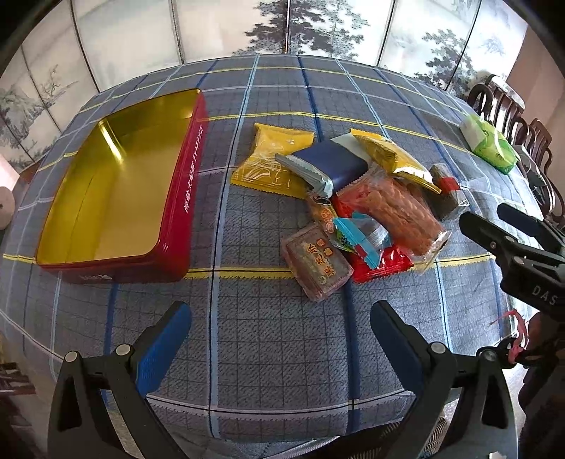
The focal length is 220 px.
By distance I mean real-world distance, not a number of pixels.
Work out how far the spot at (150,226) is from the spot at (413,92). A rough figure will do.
about 60 cm
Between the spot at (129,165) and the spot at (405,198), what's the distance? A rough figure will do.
about 31 cm
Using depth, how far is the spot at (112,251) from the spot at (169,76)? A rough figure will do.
about 46 cm
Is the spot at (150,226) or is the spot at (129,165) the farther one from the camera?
the spot at (129,165)
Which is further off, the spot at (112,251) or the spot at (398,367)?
the spot at (112,251)
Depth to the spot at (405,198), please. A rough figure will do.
about 16 cm
